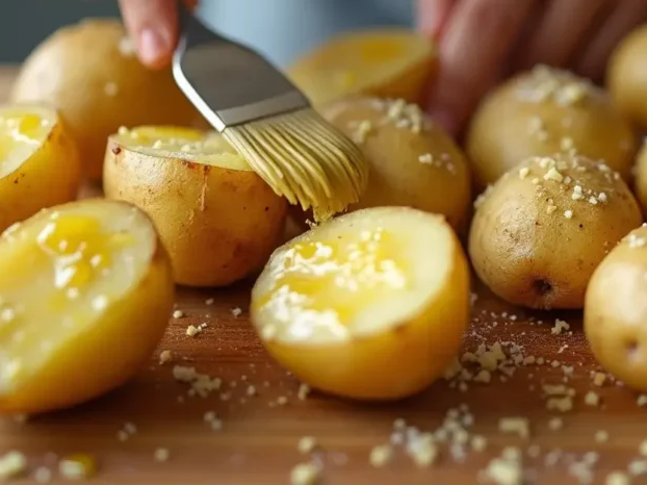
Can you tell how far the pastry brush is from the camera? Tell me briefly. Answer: 46.2 centimetres.
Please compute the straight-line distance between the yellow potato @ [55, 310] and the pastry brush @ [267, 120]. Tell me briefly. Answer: About 10.1 centimetres apart.
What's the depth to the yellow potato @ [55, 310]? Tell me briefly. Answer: Maybe 38.5 centimetres.
